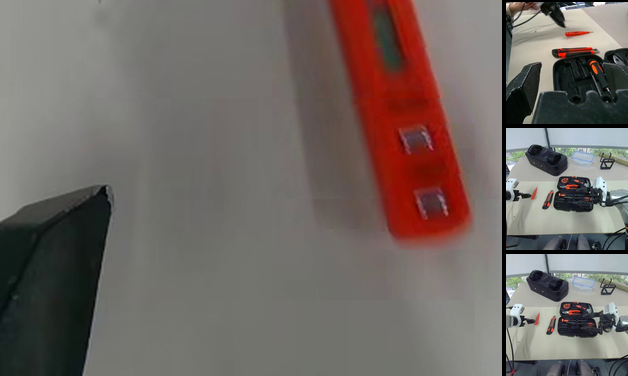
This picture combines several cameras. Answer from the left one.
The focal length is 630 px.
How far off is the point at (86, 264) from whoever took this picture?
The point at (86, 264) sits about 3.6 in away.

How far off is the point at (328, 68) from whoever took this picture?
The point at (328, 68) sits about 5.5 in away.

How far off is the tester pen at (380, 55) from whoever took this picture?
The tester pen at (380, 55) sits about 5.3 in away.

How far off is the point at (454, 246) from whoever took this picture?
The point at (454, 246) sits about 5.3 in away.

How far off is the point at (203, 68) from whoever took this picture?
The point at (203, 68) sits about 5.5 in away.

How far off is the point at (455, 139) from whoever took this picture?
The point at (455, 139) sits about 5.4 in away.

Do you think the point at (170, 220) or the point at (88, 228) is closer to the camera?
The point at (88, 228) is closest.

